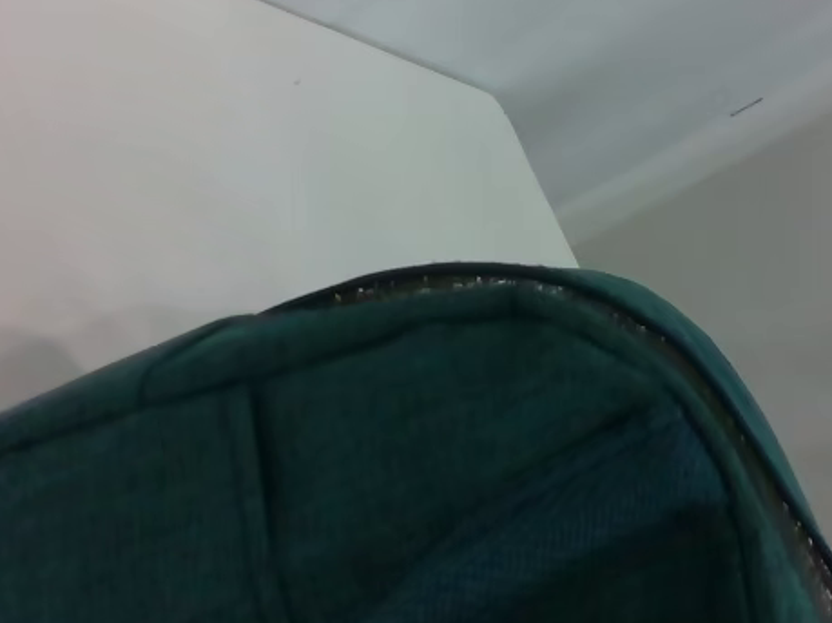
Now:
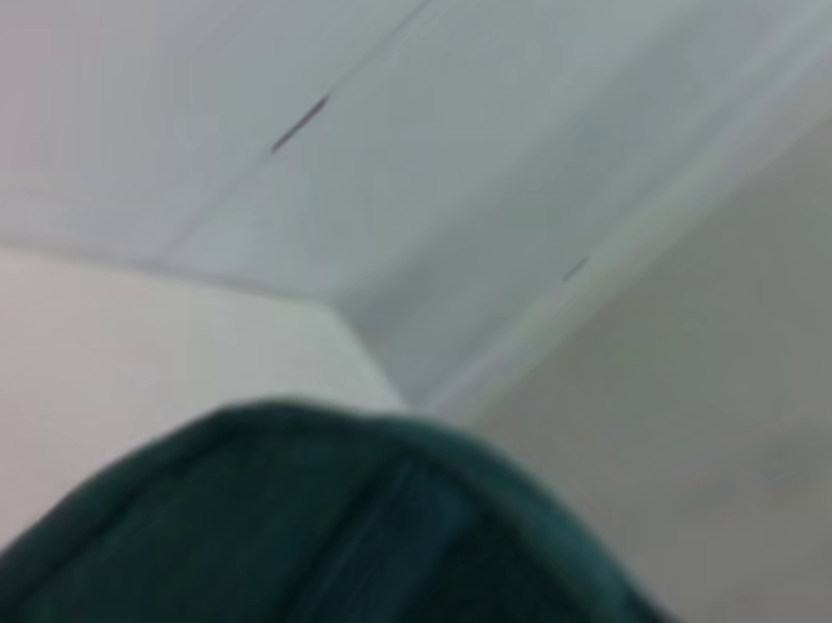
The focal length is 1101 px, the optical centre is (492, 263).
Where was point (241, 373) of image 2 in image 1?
[401, 152]
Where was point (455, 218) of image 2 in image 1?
[643, 30]
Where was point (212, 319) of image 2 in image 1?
[382, 90]
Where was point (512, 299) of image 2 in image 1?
[675, 123]
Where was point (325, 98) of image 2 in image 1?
out of view
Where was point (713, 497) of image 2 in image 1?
[828, 361]
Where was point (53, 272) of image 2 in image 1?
[240, 13]
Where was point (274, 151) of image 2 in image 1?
out of view
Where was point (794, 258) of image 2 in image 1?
out of view
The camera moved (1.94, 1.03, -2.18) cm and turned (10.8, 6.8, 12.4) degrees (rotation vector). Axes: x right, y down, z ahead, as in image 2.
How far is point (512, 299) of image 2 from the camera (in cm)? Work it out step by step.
Match in image 1: (675, 123)
Lens distortion: small
Corrected for the turn = (675, 123) rotated by (-10.8, -6.8, -12.4) degrees = (531, 309)
Disparity in x = 531 - 512 = 19 px
Pixels from centre = 531 - 492 = 39 px
Depth = (focal length * move right - pixels from centre * move ahead) / disparity = (1101 * 1.94 - 39 * (-2.18)) / 19 = (2135.94 - (-85.02)) / 19 = 2220.96 / 19 = 116.9 cm
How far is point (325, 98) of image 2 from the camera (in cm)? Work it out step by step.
Match in image 1: out of view, so can't triangulate
Depth by eye ≈ 60.7 cm
